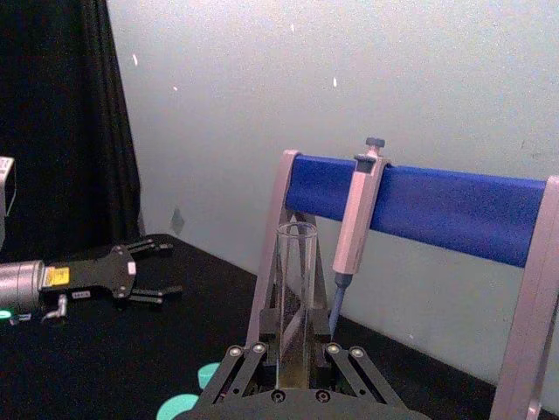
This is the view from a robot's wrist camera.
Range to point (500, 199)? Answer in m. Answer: 0.275
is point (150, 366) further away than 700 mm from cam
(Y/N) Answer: N
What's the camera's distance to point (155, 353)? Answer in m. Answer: 0.475
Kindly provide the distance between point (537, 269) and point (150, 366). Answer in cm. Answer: 44.1
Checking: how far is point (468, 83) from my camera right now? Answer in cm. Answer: 37.6
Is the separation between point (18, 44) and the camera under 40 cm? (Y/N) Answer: N
